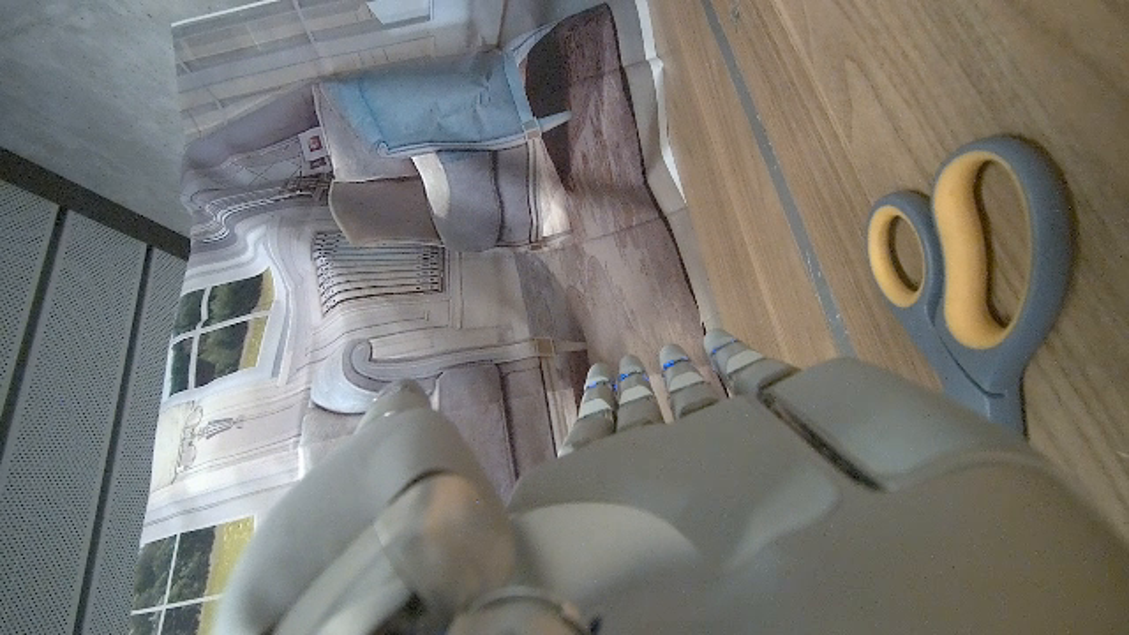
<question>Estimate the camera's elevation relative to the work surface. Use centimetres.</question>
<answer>14.5</answer>
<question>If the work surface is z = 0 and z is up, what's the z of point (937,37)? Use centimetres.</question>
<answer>0.0</answer>
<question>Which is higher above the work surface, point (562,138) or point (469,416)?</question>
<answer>point (469,416)</answer>
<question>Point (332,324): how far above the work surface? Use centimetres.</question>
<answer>51.4</answer>
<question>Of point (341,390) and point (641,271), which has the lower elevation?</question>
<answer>point (641,271)</answer>
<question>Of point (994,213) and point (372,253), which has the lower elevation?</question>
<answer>point (994,213)</answer>
